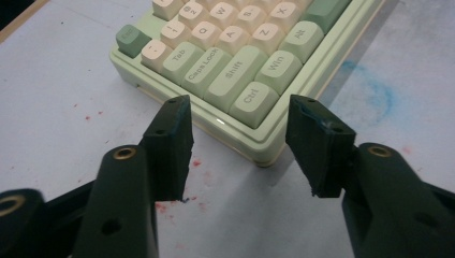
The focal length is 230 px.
Report the depth value at the green key at 131,39.
around 157 mm
How wide should I open the fingers to get around the Ctrl key at 257,100?
around 17 mm
From the camera, how far is the keyboard?
around 139 mm
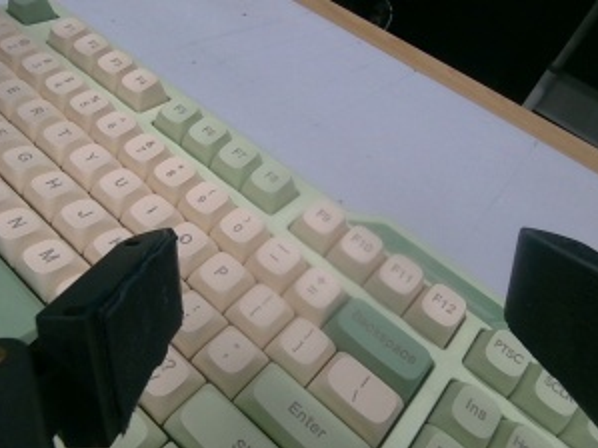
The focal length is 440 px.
Report the depth value at the green key at 365,335.
around 147 mm
How wide should I open the fingers to get around the green key at 365,335?
around 18 mm
From the camera, how far is the keyboard?
around 139 mm
